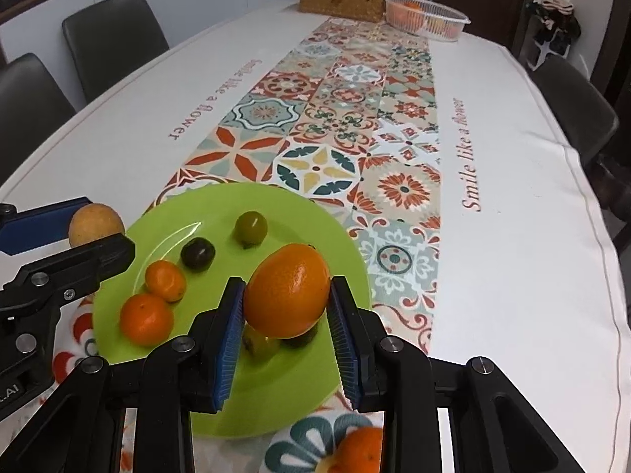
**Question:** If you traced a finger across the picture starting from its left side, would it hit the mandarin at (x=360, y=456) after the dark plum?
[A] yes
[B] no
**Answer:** [A]

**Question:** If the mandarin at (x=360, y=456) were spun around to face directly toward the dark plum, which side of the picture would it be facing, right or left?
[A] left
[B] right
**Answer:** [A]

